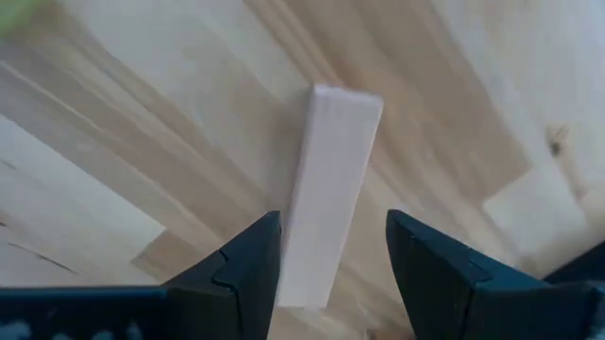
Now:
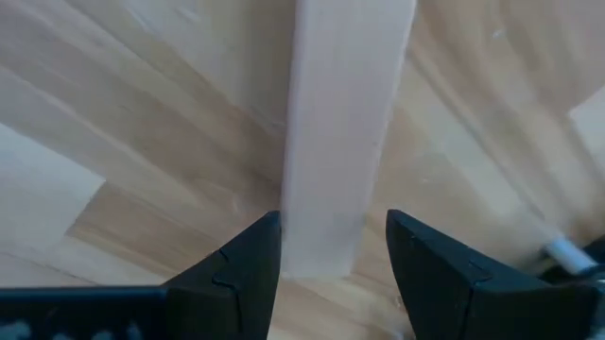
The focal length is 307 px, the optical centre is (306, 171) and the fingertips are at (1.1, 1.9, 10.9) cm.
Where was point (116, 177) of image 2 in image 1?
[174, 227]
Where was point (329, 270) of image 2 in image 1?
[312, 299]
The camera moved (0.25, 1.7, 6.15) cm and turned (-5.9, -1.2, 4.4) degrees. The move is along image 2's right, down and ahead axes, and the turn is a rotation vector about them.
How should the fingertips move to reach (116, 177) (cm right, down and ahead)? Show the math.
Same point in image 1: (174, 227)
Lens distortion: small
Corrected for the turn = (174, 227) rotated by (5.9, 1.2, -4.4) degrees = (187, 204)
Parallax in x = 187 - 116 = 71 px
Pixels from centre = 187 - 306 = -119 px
Depth = (focal length · move right - pixels from centre · move ahead) / parallax = (307 · 0.25 - (-119) · 6.15) / 71 = (76.75 - (-731.85)) / 71 = 808.6 / 71 = 11.4 cm
Right of the camera = (x - centre x) · depth / focal length = (116 - 306) · 11.4 / 307 = -7.1 cm
Down from the camera = (y - centre y) · depth / focal length = (177 - 171) · 11.4 / 307 = 0.2 cm
From the fingertips = (right, down, depth) - fingertips = (-7.1, 0.2, 11.4) - (1.1, 1.9, 10.9) = (-8.2, -1.7, 0.5) cm
Is that point where the fingertips would close? no
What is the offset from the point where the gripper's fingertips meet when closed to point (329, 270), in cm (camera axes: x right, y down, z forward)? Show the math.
Same point in image 1: (312, 299)
Lens distortion: small
Corrected for the turn = (312, 299) rotated by (5.9, 1.2, -4.4) degrees = (326, 262)
Parallax in y = 262 - 270 = -8 px, too small to triangulate
Estimated depth ≈ 12.5 cm
Right of the camera = (x - centre x) · depth / focal length = (329 - 306) · 12.5 / 307 = 0.9 cm
Down from the camera = (y - centre y) · depth / focal length = (270 - 171) · 12.5 / 307 = 4.0 cm
From the fingertips = (right, down, depth) - fingertips = (0.9, 4.0, 12.5) - (1.1, 1.9, 10.9) = (-0.2, 2.1, 1.6) cm
Is that point where the fingertips would close? no
